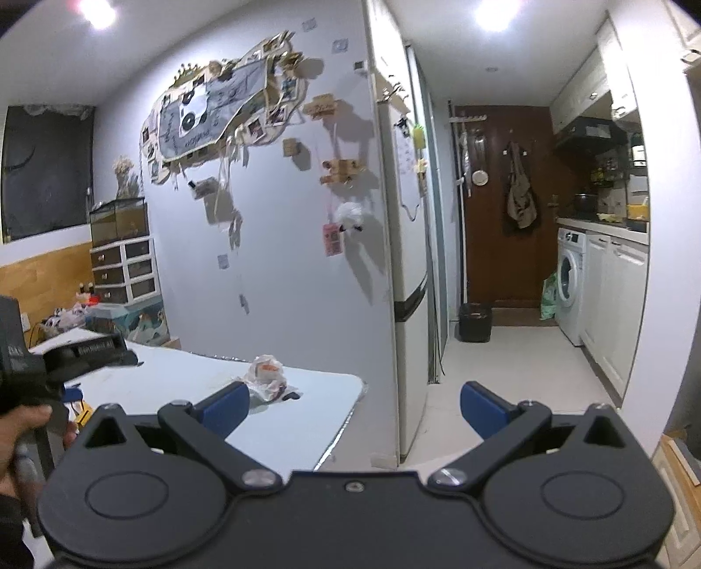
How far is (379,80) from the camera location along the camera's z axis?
2.895 feet

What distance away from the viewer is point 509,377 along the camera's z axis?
71.96 inches

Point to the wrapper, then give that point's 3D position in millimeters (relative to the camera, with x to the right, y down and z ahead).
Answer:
(265, 377), at (-143, 112, 480)

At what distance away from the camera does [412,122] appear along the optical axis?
3.855 feet

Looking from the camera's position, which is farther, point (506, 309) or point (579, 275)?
point (506, 309)

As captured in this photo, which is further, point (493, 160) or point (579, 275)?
point (493, 160)

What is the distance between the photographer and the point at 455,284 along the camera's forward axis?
276.5 cm

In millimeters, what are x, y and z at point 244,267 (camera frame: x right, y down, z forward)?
(-443, -143, 1205)

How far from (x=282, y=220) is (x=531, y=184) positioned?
2.499m

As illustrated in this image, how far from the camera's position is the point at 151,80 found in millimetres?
1099

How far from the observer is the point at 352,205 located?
3.090 feet

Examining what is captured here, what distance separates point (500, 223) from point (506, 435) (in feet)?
10.024

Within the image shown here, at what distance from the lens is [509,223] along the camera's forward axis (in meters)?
2.715

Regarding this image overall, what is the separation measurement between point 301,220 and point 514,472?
3.558ft

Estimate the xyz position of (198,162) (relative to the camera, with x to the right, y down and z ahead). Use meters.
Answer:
(-0.661, -0.586, 1.139)

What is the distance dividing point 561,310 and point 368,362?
2.093 metres

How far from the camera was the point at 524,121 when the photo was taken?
7.896ft
